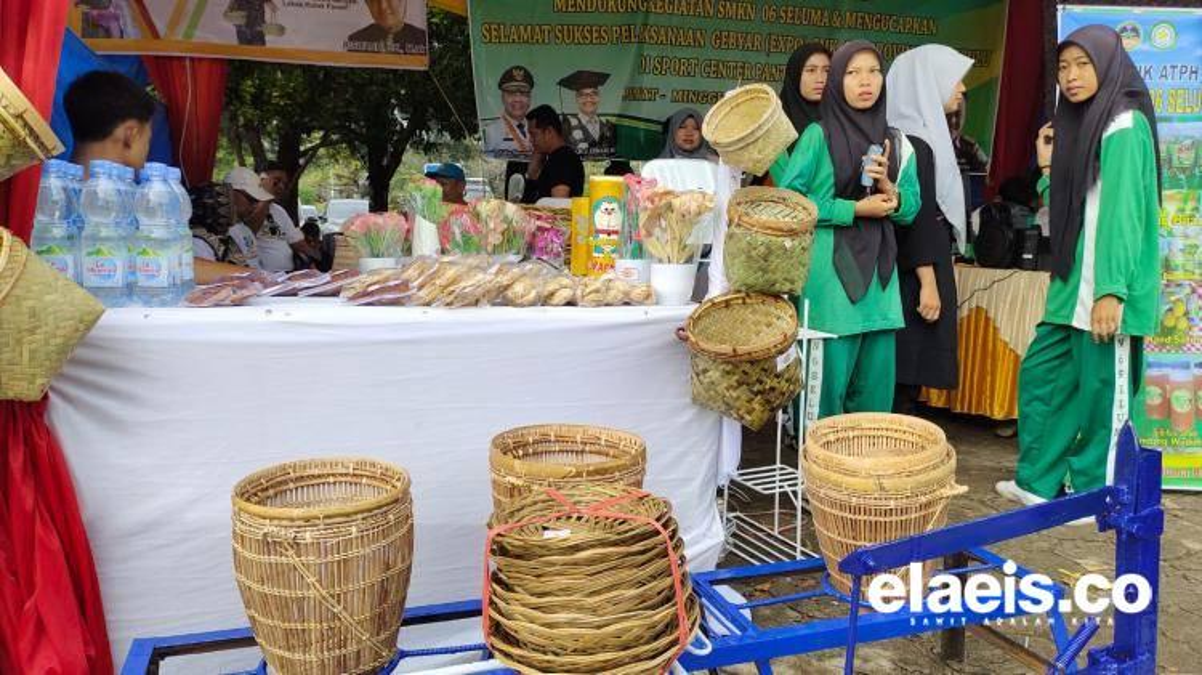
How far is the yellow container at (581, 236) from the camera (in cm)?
268.6
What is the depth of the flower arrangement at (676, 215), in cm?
248.4
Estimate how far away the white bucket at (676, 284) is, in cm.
251.6
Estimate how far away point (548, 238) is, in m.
2.797
